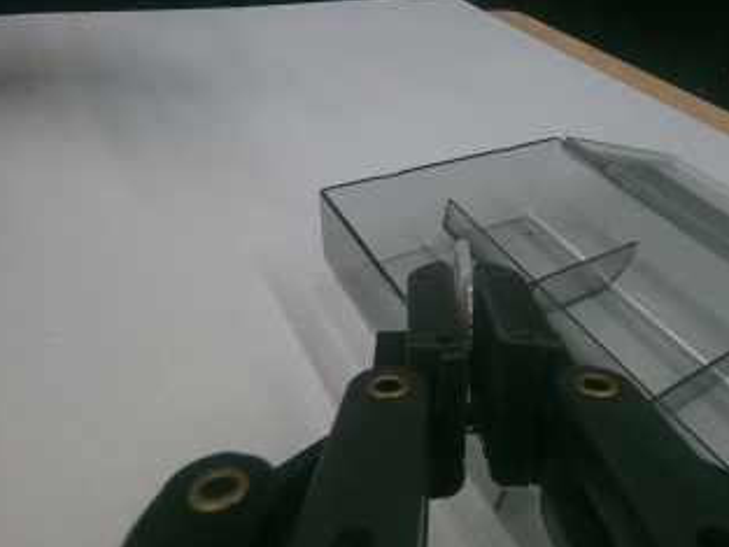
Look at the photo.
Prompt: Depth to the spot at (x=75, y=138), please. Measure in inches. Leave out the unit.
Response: 11.8

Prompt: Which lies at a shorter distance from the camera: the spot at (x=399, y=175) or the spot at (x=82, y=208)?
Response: spot at (x=399, y=175)

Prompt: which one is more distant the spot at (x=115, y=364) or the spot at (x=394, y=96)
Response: spot at (x=394, y=96)

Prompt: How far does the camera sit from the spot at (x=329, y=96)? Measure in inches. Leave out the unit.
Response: 14.3

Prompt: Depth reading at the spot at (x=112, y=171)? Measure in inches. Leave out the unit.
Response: 10.9

